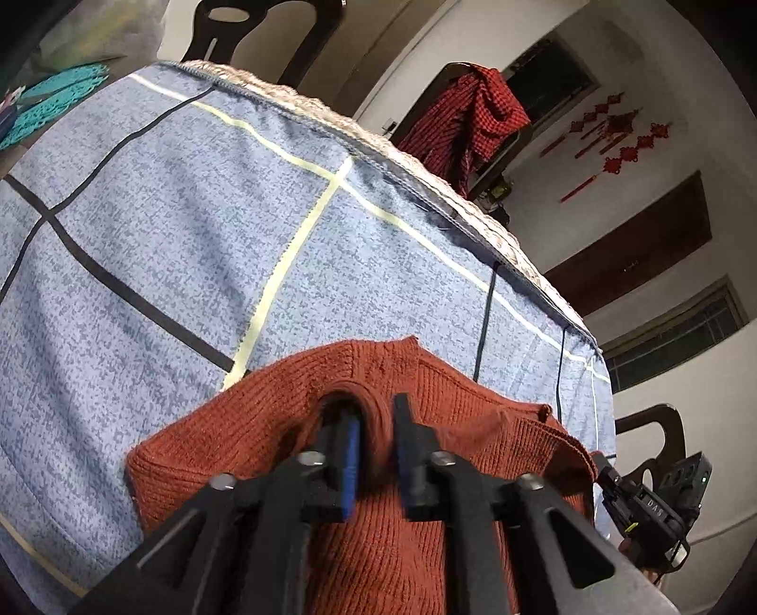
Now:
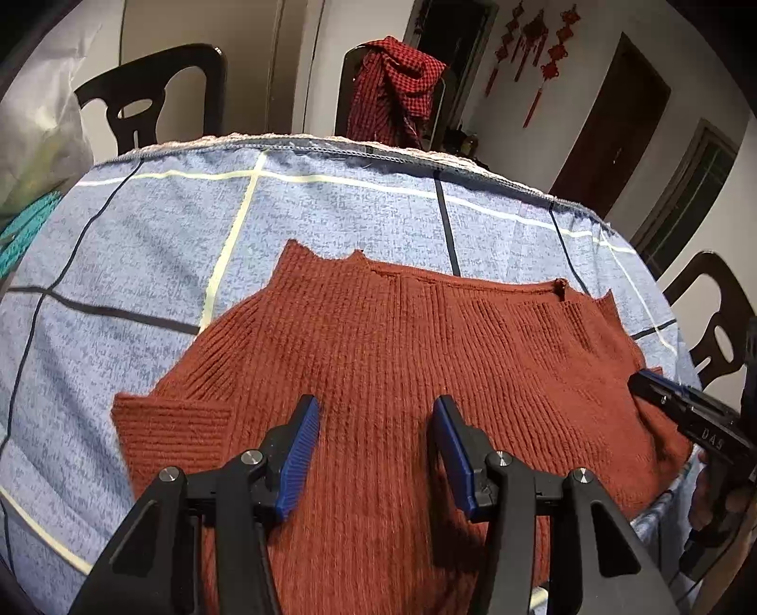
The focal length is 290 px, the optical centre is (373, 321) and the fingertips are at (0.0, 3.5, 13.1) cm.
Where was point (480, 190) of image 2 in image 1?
[522, 294]
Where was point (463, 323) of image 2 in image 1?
[470, 432]
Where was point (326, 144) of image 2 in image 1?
[417, 186]
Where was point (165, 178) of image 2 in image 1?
[234, 127]
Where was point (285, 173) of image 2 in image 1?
[365, 195]
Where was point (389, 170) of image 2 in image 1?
[460, 243]
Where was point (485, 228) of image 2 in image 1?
[511, 336]
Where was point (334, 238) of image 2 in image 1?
[390, 303]
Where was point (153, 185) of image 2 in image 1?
[216, 129]
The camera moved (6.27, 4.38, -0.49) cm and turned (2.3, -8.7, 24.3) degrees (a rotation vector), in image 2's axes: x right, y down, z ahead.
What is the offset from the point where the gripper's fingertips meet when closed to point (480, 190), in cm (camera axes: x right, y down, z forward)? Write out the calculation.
Same point in image 1: (522, 294)
Lens distortion: large, but it has little effect on this depth
Without the rotation = (522, 294) rotated by (-2.3, 8.7, -24.3) degrees = (555, 230)
Disparity in x = 555 - 480 = 75 px
Pixels from centre = 555 - 373 = 182 px
Depth = (focal length × move right - pixels from centre × move ahead) / disparity = (290 × 6.27 - 182 × (-0.49)) / 75 = (1818.3 - (-89.18)) / 75 = 1907.48 / 75 = 25.4 cm
Right of the camera ≈ 10.7 cm
Down from the camera ≈ -13.1 cm
From the fingertips = (right, down, depth) - fingertips = (10.7, -13.1, 25.4) - (0.0, 3.5, 13.1) = (10.7, -16.6, 12.3) cm
Between the fingers? no
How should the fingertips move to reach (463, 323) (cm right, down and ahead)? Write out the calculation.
Same point in image 1: (470, 432)
Lens distortion: too large to triangulate
Estimated depth ≈ 16.3 cm
Right of the camera = (x - centre x) × depth / focal length = (463 - 373) × 16.3 / 290 = 5.1 cm
Down from the camera = (y - centre y) × depth / focal length = (323 - 321) × 16.3 / 290 = 0.1 cm
From the fingertips = (right, down, depth) - fingertips = (5.1, 0.1, 16.3) - (0.0, 3.5, 13.1) = (5.1, -3.4, 3.2) cm
Between the fingers? no
